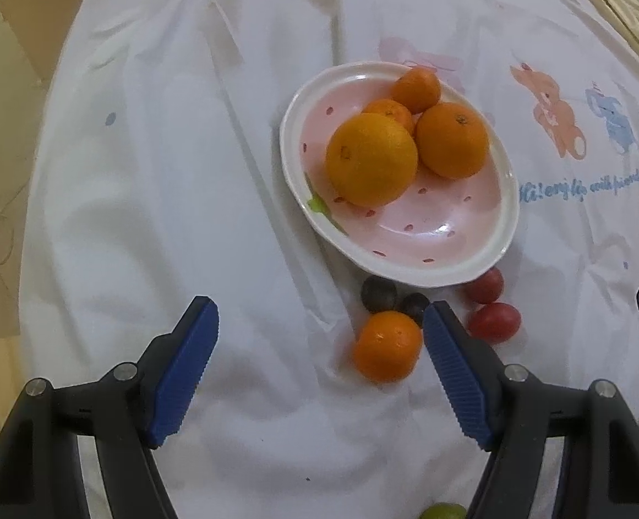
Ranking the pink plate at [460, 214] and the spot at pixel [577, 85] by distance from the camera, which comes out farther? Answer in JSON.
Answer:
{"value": "spot at pixel [577, 85]"}
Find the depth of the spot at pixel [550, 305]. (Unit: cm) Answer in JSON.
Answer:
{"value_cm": 23.2}
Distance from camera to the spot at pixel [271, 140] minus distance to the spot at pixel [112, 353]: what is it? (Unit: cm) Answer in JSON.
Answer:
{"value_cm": 6.5}
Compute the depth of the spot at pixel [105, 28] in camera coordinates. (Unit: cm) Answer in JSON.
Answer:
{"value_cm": 21.4}
